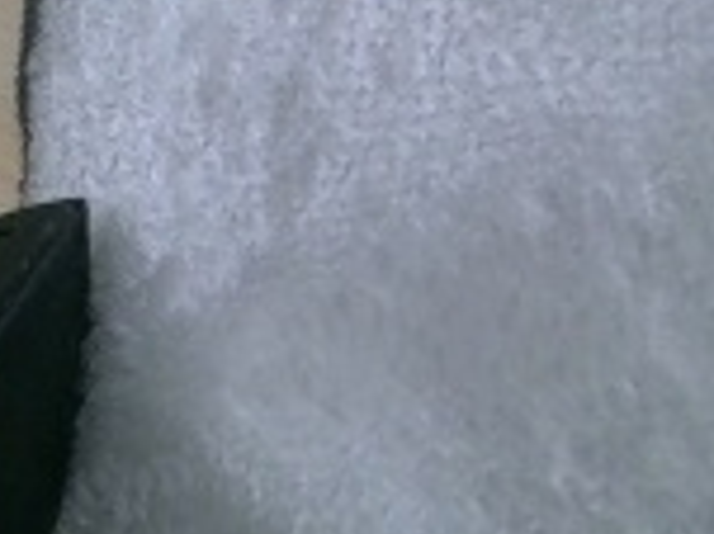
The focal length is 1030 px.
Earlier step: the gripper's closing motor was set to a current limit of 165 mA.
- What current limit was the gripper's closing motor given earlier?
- 165 mA
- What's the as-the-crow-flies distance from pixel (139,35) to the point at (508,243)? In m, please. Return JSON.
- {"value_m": 0.042}
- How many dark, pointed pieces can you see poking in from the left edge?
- There is one dark piece at the left edge.
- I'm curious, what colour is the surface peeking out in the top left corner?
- Tan or beige
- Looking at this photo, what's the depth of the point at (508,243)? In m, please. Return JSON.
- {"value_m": 0.085}
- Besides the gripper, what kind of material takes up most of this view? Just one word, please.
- Fabric
